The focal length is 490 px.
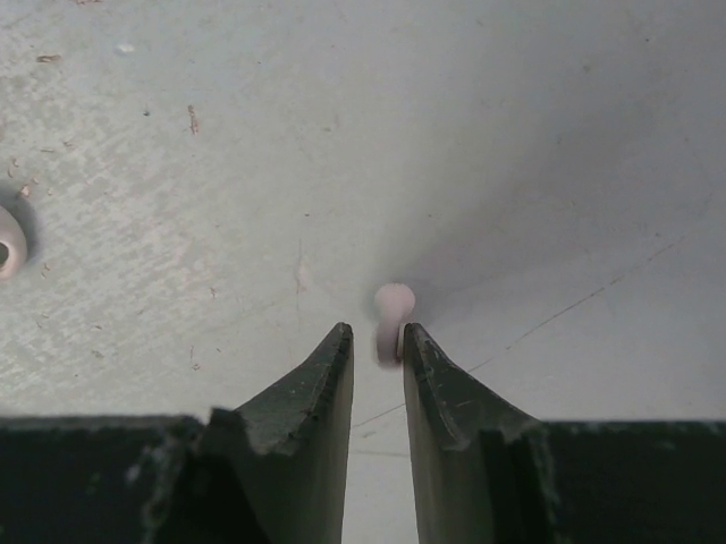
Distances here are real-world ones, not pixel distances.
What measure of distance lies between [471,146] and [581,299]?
2.62 inches

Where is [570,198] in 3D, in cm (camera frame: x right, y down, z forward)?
(6.2, -2.2, 14.5)

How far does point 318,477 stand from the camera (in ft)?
0.309

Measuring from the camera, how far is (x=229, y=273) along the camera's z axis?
155 mm

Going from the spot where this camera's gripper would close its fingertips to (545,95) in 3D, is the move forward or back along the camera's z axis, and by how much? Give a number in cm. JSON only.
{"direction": "back", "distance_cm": 1.8}

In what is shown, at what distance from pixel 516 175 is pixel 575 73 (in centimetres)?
3.1

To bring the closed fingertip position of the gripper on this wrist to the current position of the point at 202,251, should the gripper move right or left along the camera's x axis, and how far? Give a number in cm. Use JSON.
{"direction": "left", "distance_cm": 5.3}

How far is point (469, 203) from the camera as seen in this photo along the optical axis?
145 mm

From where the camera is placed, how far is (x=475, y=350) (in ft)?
0.559

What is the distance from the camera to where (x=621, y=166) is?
140 millimetres

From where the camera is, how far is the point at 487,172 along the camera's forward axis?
141mm

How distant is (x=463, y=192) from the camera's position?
0.143 metres

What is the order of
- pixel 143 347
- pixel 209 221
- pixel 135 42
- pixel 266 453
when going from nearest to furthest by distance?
pixel 266 453, pixel 135 42, pixel 209 221, pixel 143 347

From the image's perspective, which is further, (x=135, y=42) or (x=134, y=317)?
(x=134, y=317)

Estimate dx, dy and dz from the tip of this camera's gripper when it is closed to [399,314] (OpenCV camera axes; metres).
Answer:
(0.008, -0.004, 0.010)

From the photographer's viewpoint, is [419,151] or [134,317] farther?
[134,317]

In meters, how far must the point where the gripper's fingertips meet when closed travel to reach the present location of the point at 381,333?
0.014

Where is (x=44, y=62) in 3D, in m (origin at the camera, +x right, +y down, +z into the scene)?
(-0.081, -0.053, 0.126)

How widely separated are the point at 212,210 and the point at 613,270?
0.128 m

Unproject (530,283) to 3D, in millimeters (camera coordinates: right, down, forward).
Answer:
(55, 4, 158)

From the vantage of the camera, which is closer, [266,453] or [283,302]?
[266,453]

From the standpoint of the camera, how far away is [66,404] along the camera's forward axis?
17.8 centimetres

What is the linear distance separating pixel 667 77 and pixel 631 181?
29mm

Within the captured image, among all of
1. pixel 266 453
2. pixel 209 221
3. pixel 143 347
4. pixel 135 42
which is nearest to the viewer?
pixel 266 453

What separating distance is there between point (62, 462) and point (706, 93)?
0.538ft

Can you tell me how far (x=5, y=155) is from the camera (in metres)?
0.137
